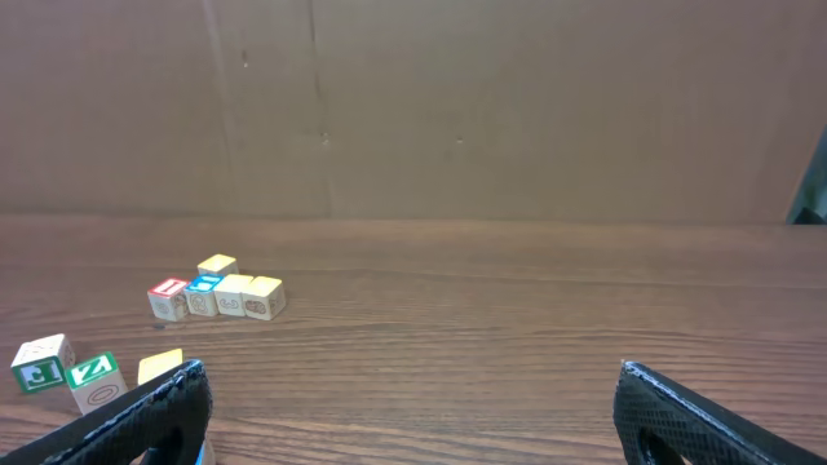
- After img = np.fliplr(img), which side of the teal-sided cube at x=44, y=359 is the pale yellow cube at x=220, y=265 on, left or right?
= left
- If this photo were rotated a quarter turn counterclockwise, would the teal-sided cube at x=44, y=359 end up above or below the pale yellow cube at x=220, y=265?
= below
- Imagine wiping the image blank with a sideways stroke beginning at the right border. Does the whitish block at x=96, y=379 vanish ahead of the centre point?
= no
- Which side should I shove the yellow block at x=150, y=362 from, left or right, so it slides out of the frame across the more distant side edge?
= left
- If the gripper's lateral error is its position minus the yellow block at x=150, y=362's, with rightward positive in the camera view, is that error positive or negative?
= positive
